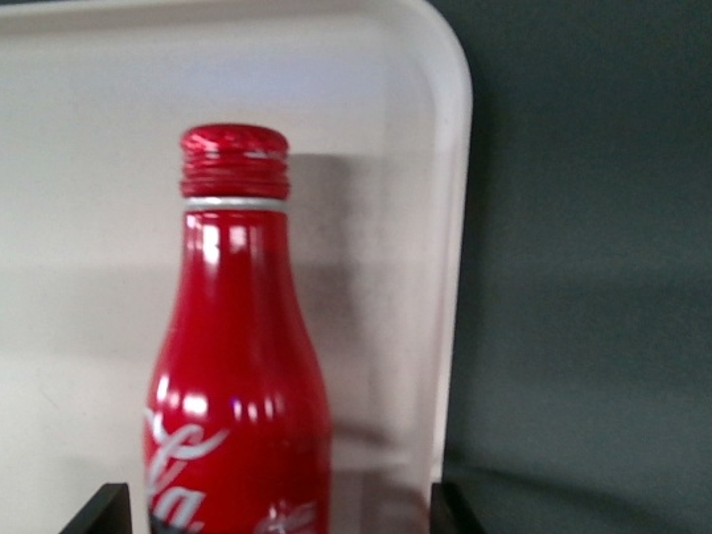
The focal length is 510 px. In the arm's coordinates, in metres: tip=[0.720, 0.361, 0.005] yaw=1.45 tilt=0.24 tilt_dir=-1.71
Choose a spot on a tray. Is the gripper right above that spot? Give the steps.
Tray: pixel (11, 198)
Where the gripper would land: (275, 492)
Gap right in the image ≈ -0.103 m
Gap up in the image ≈ 0.093 m
Image right, in the arm's axes = (cos(yaw), sin(yaw)) = (cos(1.45), sin(1.45)) = (0.121, 0.993)
Image up, in the arm's axes = (-sin(yaw), cos(yaw)) = (-0.993, 0.121)
Move = gap right × image right + gap up × image up = -0.103 × (0.121, 0.993) + 0.093 × (-0.993, 0.121) = (-0.105, -0.091) m
Target = tip + move = (0.720, 0.361) + (-0.105, -0.091) = (0.615, 0.270) m
Length of the move = √((-0.105)² + (-0.091)²) = 0.139 m
Lined up (within 0.02 m)? 0.139 ≥ 0.02, so no
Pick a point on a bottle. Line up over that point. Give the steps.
Bottle: pixel (235, 435)
Where the gripper would land: (275, 492)
Gap right in the image ≈ 0.001 m
Gap up in the image ≈ 0.028 m
Image right, in the arm's axes = (cos(yaw), sin(yaw)) = (cos(1.45), sin(1.45)) = (0.121, 0.993)
Image up, in the arm's axes = (-sin(yaw), cos(yaw)) = (-0.993, 0.121)
Move = gap right × image right + gap up × image up = 0.001 × (0.121, 0.993) + 0.028 × (-0.993, 0.121) = (-0.028, 0.004) m
Target = tip + move = (0.720, 0.361) + (-0.028, 0.004) = (0.692, 0.365) m
Length of the move = √((-0.028)² + 0.004²) = 0.028 m
Lined up before moving (within 0.02 m)? 0.028 ≥ 0.02, so no
